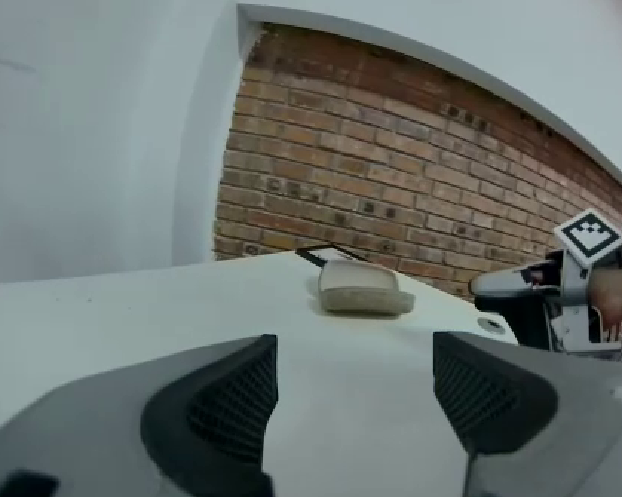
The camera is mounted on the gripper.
how much further back is the spot at pixel (431, 307) compared to the spot at pixel (465, 407)
Round it. Answer in a sentence.
Answer: Measured from the camera, the spot at pixel (431, 307) sits behind the spot at pixel (465, 407) by 37cm.
How far from the camera would you say the spot at pixel (168, 272) is? Round it. Answer in a sentence.
Answer: The picture puts the spot at pixel (168, 272) at a depth of 39cm.
Check whether the spot at pixel (484, 294) lies at a greater depth than the spot at pixel (440, 25). Write 1 for yes and 0 for no.
Answer: 0
Tell me the distance from the viewpoint to the spot at pixel (302, 209). Round it. Answer in a sentence.
Answer: From where the picture was taken, the spot at pixel (302, 209) is about 74cm away.
Give me the depth of the spot at pixel (211, 66). Round it. Answer in a sentence.
Answer: The distance from the camera to the spot at pixel (211, 66) is 50cm.
Quick check: how far is the spot at pixel (484, 294) from the spot at pixel (440, 25)? Round it. Answer in a sentence.
Answer: The spot at pixel (440, 25) lies at a distance from the spot at pixel (484, 294) of about 76cm.
Kindly provide the distance between the spot at pixel (302, 209) and the spot at pixel (168, 272). Round it. Answer in a sentence.
Answer: The spot at pixel (168, 272) lies at a distance from the spot at pixel (302, 209) of about 45cm.
